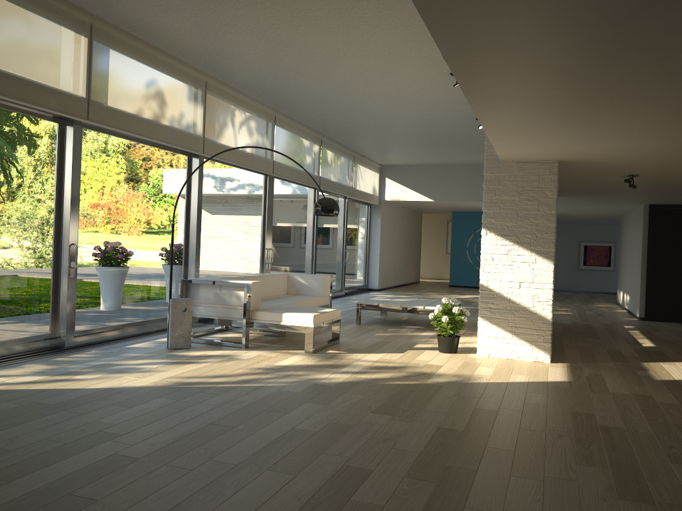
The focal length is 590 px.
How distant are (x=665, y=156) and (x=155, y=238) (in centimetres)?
516

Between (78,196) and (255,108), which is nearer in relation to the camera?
(78,196)

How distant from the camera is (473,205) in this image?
48.6 ft

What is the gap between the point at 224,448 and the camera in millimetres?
2982

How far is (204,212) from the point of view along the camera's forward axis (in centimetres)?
731

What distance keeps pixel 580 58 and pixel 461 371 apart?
3.08 m

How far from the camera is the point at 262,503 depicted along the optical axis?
93.0 inches

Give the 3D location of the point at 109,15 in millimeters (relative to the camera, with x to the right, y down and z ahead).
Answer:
(-2093, -2102, 5340)

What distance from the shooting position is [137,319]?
633 cm

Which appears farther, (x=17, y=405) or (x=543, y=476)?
(x=17, y=405)

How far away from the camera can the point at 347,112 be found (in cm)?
879

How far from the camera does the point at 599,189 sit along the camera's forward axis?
805cm

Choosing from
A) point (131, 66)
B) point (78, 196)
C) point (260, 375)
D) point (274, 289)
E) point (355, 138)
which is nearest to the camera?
point (260, 375)

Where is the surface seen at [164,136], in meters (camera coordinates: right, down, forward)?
(-1.91, -1.21, 6.39)

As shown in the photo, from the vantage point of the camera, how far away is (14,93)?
462 centimetres

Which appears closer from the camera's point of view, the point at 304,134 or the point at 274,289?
the point at 274,289

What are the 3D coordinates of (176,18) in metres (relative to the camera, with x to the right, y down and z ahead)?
(-1.50, -2.08, 5.36)

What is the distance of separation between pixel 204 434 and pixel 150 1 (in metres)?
3.69

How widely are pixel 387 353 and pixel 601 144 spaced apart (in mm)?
2725

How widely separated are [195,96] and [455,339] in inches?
159

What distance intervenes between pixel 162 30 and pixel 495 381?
4.44 meters

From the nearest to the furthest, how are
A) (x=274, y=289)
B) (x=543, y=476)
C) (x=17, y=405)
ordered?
(x=543, y=476)
(x=17, y=405)
(x=274, y=289)

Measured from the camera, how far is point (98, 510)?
2.24 meters
